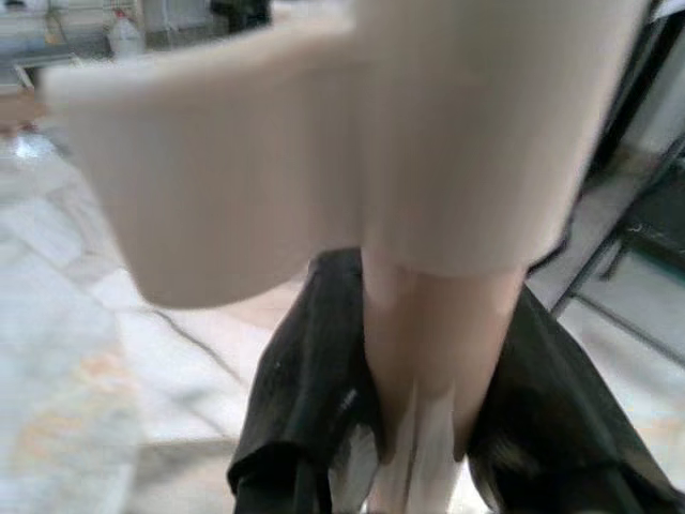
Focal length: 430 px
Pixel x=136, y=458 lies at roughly 752 mm from the camera.
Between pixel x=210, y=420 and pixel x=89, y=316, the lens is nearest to pixel x=210, y=420.
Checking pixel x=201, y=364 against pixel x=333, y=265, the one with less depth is pixel x=333, y=265.
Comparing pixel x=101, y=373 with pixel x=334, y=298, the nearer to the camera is pixel x=334, y=298.
